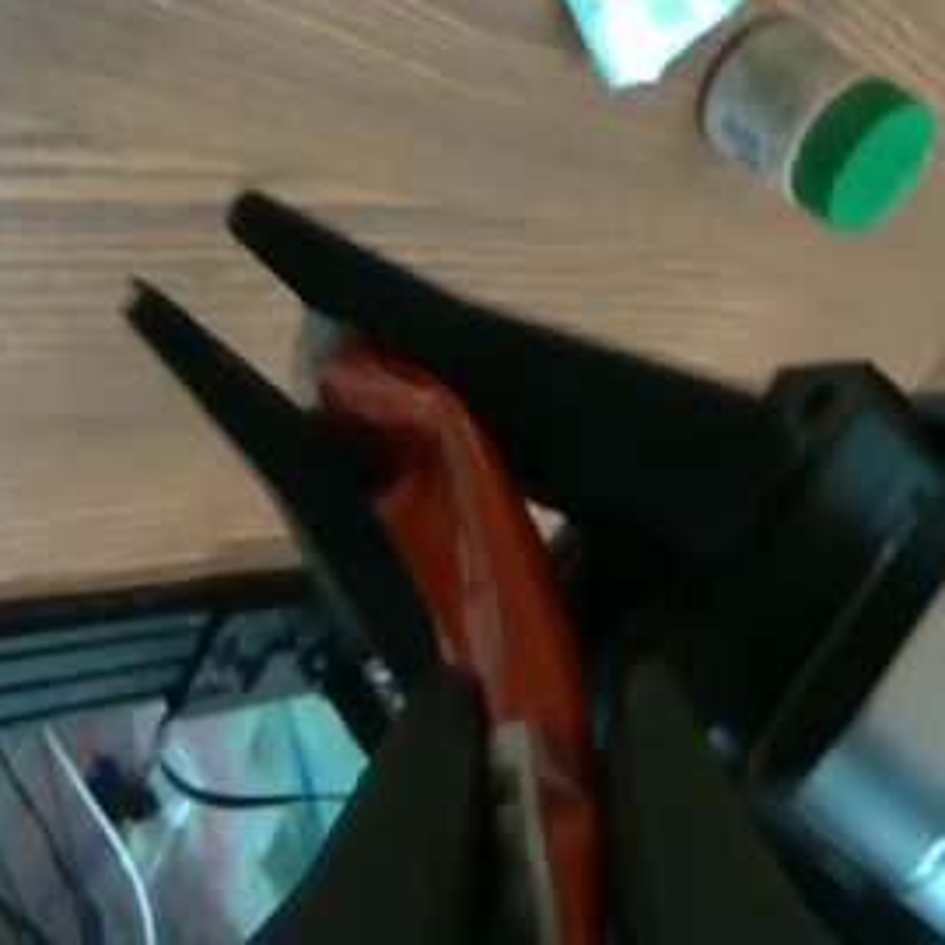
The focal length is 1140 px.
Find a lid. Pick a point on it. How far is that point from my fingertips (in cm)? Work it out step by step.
Where the fingertips would meet: pixel (516, 720), depth: about 9.5 cm
Lid: pixel (862, 155), depth: about 48.1 cm
Forward = object depth - fingertip depth = 48.1 - 9.5 = 38.6 cm
Right of the fingertips: about 14.2 cm
Down from the fingertips: about -10.2 cm
Straight-line distance = sqrt(forward^2 + right^2 + down^2) = sqrt(38.6^2 + 14.2^2 + (-10.2)^2) = 42.4 cm
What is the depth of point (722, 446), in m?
0.138
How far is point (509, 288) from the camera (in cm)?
52.5
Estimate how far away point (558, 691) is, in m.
0.087
